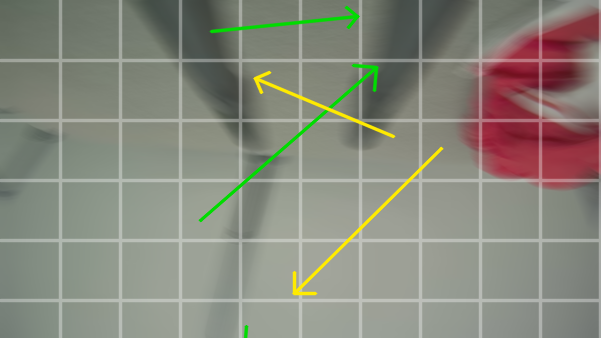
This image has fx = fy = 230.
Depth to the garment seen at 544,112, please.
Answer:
0.175 metres.
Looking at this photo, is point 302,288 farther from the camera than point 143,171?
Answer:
No.
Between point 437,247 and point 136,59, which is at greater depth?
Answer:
Point 437,247.
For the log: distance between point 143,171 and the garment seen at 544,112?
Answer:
1.033 metres.
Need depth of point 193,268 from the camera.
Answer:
0.660 metres.
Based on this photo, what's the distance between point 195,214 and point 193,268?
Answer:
0.165 metres.
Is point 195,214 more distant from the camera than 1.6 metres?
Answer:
No.
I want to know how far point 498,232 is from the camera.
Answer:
0.611 metres.
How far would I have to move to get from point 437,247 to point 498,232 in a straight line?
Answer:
0.176 metres.
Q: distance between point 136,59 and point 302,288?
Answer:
0.611 metres.
